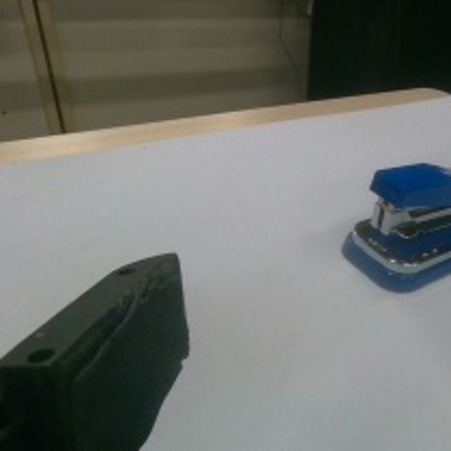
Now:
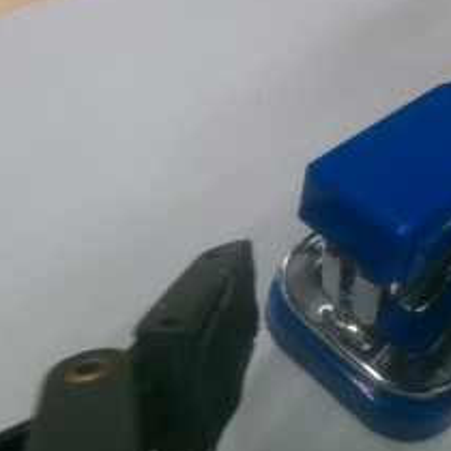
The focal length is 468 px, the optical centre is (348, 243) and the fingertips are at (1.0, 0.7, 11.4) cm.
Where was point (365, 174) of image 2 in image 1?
[394, 175]
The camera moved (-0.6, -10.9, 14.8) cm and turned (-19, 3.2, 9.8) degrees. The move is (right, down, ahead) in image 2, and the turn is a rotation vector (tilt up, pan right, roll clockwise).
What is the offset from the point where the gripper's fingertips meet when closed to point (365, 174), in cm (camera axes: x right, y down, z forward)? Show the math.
In image 1: (394, 175)
Lens distortion: small
Without the rotation = (394, 175) rotated by (19, -3.2, -9.8) degrees = (343, -3)
Shift in y = -3 - 174 = -177 px
Pixels from centre = -3 - 243 = -246 px
Depth = (focal length * move down - pixels from centre * move ahead) / shift = (468 * (-10.9) - (-246) * 14.8) / (-177) = (-5101.2 - (-3640.8)) / (-177) = -1460.4 / (-177) = 8.3 cm
Right of the camera = (x - centre x) * depth / focal length = (365 - 348) * 8.3 / 468 = 0.3 cm
Down from the camera = (y - centre y) * depth / focal length = (174 - 243) * 8.3 / 468 = -1.2 cm
From the fingertips = (right, down, depth) - fingertips = (0.3, -1.2, 8.3) - (1.0, 0.7, 11.4) = (-0.7, -1.9, -3.1) cm
Would the fingertips close on that exact spot? no
